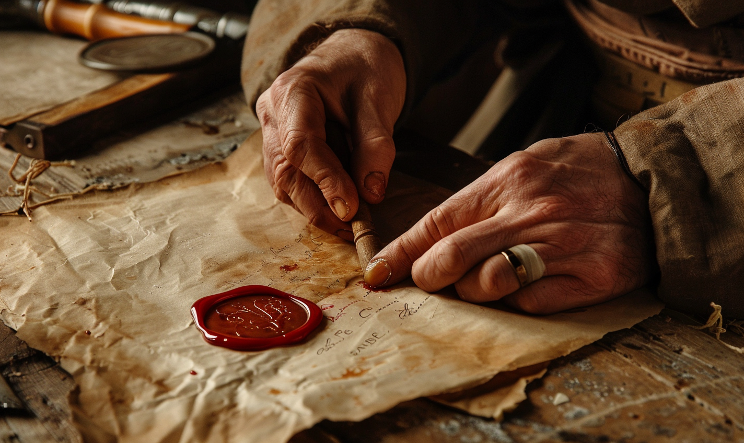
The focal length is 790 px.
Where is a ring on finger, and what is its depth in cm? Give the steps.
Position in the image: (524, 263)
Endpoints: (511, 247), (537, 279)
Span in the image = √((537 - 511)² + (279 - 247)²) = 41 px
Physical span ≈ 2.0 cm
Depth = focal length × physical span / span in the image = 790 × 2.0 / 41 = 38.5 cm
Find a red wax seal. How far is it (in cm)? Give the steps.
Position in the image: (255, 317)
Endpoints: (194, 317), (322, 317)
Span in the image = 322 - 194 = 128 px
Physical span ≈ 6.4 cm
Depth = focal length × physical span / span in the image = 790 × 6.4 / 128 = 39.5 cm
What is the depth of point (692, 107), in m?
0.407
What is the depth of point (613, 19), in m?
0.548
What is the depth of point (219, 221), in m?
0.481
